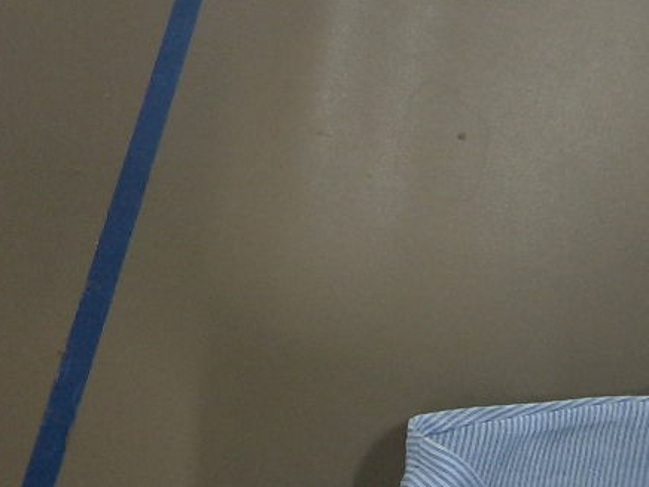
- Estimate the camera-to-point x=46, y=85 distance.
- approximately 258 mm
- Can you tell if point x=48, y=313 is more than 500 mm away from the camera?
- no
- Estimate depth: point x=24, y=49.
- approximately 258 mm
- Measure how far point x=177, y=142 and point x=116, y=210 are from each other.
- approximately 34 mm
